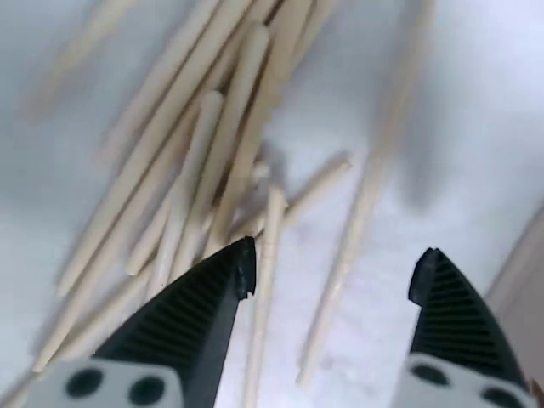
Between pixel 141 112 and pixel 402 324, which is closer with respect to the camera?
pixel 141 112

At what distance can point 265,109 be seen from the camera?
114 millimetres

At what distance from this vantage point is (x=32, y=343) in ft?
0.494

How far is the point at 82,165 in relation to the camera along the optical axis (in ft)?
0.400

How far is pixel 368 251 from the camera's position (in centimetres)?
13.5

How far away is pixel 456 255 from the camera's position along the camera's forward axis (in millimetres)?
136

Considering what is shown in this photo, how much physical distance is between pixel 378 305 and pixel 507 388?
0.074 meters

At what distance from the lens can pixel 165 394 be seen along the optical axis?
71 mm

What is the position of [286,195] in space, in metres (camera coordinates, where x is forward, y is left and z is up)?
(0.127, -0.002, 0.003)

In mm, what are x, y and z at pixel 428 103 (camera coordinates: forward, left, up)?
(116, -44, 30)

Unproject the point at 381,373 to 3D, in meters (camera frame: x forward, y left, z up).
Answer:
(0.158, -0.041, -0.069)

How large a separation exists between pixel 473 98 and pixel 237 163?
0.242 feet

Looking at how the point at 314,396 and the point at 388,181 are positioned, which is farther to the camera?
the point at 314,396

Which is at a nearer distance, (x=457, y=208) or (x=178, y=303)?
(x=178, y=303)

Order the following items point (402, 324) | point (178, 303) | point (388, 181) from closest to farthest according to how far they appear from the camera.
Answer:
1. point (178, 303)
2. point (388, 181)
3. point (402, 324)

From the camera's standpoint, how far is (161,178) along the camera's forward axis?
12.3cm

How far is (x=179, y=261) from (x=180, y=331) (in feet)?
0.152

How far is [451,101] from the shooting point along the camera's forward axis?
11.5 cm

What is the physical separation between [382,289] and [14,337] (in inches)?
5.62

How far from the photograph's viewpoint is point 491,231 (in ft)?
0.435

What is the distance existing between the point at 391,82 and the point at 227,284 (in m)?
0.075

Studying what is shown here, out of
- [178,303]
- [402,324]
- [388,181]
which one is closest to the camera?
[178,303]
